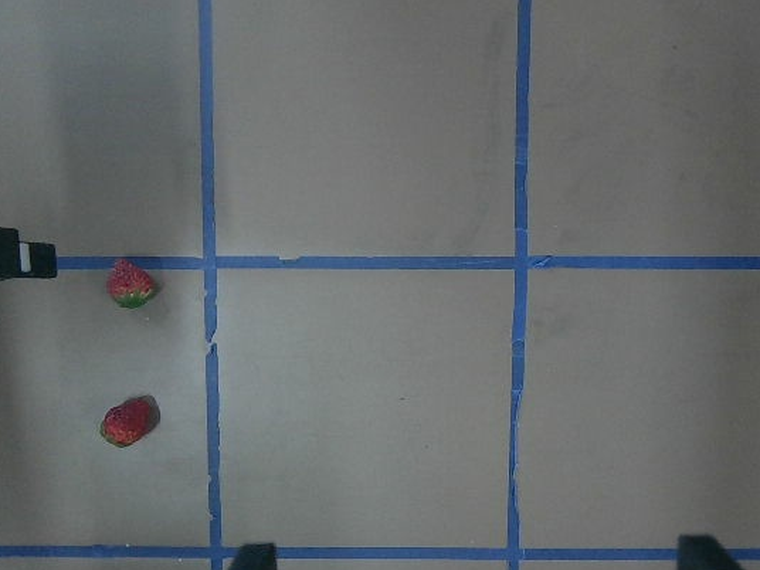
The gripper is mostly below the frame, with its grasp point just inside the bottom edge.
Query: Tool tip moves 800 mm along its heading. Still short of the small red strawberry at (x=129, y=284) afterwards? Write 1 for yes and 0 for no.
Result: 0
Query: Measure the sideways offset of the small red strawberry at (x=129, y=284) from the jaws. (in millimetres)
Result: Left 237 mm.
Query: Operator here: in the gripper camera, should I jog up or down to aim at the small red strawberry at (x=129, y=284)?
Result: Up.
